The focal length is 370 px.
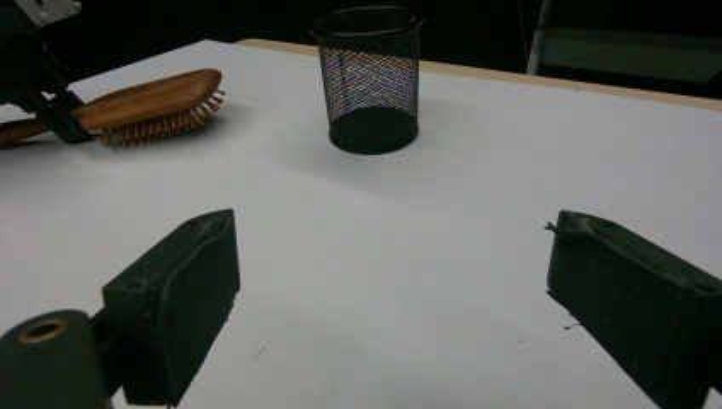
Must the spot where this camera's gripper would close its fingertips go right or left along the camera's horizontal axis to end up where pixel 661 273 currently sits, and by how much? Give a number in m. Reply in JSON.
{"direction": "right", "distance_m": 0.043}

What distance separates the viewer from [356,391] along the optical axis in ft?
0.536

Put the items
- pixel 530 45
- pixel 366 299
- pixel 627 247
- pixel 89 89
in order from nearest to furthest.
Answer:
pixel 627 247 → pixel 366 299 → pixel 89 89 → pixel 530 45

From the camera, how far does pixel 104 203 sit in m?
0.287

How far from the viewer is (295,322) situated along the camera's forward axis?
0.193 meters

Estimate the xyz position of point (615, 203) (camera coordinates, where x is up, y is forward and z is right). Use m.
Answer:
(0.000, 0.248, 0.172)

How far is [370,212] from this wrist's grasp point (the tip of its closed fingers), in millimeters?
146

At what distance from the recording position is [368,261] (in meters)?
0.223

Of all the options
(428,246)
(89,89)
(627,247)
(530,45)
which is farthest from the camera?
(530,45)

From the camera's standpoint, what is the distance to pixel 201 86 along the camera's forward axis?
34.5 centimetres

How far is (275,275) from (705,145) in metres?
0.347

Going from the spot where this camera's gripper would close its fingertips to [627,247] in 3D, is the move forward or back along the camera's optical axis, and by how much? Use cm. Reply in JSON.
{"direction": "back", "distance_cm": 4.0}

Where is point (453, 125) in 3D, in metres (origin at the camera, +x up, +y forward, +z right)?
(0.074, 0.348, 0.088)

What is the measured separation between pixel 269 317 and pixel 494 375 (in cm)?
11.4

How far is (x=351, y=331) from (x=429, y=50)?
209.5 centimetres

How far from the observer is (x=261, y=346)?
183 mm

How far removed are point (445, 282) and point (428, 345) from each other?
4.0cm

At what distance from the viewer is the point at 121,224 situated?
10.47 inches

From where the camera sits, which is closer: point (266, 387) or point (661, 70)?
point (266, 387)

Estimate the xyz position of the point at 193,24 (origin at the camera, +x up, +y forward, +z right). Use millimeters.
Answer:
(695, 1427, -648)

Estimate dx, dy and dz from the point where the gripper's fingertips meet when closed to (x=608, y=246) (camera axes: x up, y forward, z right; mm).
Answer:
(-2, -38, 41)

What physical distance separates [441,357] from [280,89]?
0.373 meters

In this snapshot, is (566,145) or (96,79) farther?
(96,79)

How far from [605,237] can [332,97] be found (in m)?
0.254

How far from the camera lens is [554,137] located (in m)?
0.319

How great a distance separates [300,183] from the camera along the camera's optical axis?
291 millimetres

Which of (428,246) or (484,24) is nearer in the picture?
(428,246)
